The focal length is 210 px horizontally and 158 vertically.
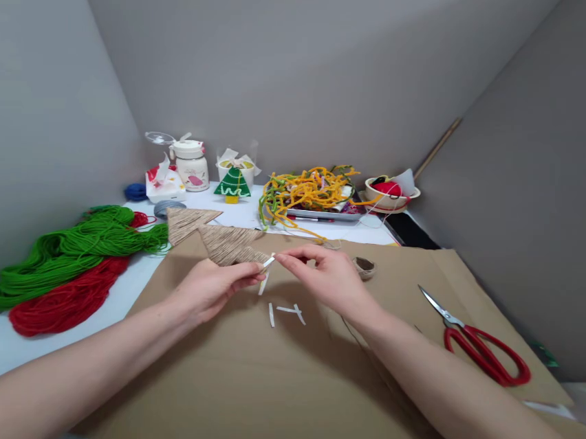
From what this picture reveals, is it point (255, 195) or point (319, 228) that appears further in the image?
point (255, 195)

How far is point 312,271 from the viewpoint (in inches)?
9.91

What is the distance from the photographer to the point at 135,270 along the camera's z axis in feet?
1.180

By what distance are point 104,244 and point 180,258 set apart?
0.126 metres

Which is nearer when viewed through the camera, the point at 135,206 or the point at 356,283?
the point at 356,283

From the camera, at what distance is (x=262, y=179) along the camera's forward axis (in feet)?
2.051

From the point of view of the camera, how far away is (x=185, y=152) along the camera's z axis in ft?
1.638

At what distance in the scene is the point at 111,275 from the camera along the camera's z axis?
1.061 feet

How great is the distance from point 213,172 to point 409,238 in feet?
1.897

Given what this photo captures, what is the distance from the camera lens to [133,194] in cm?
50.2

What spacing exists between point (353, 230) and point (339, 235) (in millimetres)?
51

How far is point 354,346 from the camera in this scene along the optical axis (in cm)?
32.9

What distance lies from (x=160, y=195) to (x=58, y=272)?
30.3 centimetres

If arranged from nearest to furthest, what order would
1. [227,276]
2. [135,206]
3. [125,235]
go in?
[227,276] < [125,235] < [135,206]

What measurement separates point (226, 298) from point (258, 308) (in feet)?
0.292

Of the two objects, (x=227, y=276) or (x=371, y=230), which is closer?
(x=227, y=276)

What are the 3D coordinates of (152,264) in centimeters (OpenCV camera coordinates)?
(-26.7, 11.3, 37.4)

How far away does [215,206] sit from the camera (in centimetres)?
55.9

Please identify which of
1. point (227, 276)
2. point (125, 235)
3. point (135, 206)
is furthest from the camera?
point (135, 206)

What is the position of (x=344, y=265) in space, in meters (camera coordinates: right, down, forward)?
(0.055, 0.067, 0.254)

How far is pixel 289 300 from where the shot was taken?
361 mm

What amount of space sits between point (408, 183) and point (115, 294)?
737mm

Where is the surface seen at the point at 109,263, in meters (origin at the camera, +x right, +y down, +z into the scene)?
(-0.312, 0.100, 0.323)
